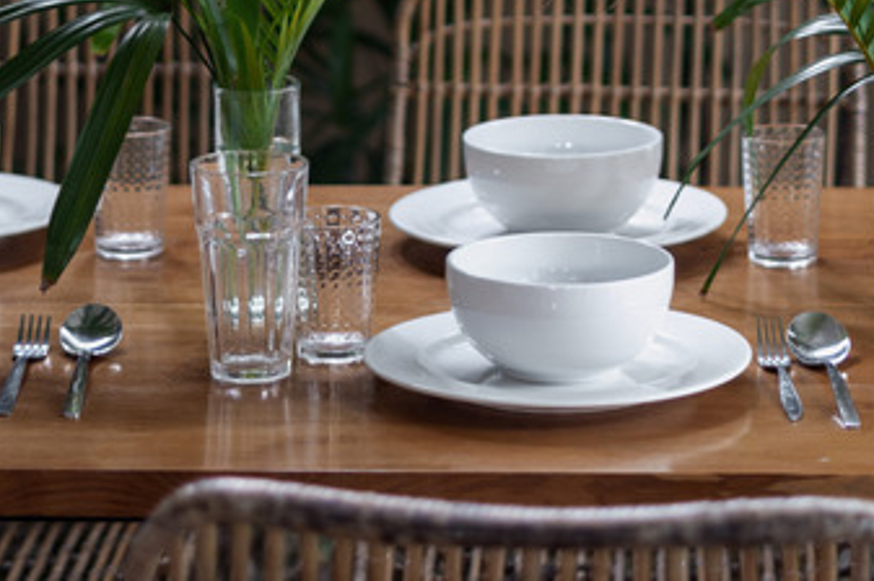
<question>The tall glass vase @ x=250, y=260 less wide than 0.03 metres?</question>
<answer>no</answer>
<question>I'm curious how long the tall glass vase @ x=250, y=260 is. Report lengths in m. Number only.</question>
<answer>0.16</answer>
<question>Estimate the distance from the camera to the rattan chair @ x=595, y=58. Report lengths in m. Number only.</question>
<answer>3.13</answer>
